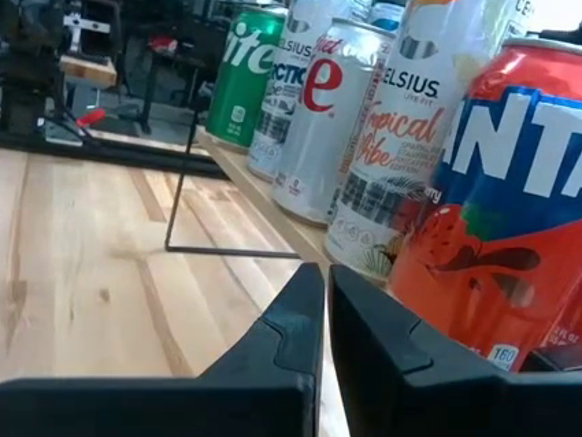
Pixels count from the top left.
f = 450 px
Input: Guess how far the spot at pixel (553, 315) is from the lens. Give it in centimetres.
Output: 15.2 centimetres.
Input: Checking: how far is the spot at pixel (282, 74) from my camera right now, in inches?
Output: Roughly 12.7 inches from the viewpoint.
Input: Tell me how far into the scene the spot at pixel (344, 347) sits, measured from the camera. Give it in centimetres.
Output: Approximately 8.7 centimetres.
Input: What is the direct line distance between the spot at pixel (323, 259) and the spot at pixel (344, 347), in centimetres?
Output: Somewhere around 15.6 centimetres.
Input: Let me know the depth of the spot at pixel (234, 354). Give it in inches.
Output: About 2.5 inches from the camera.
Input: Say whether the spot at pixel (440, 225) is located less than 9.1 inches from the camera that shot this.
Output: Yes
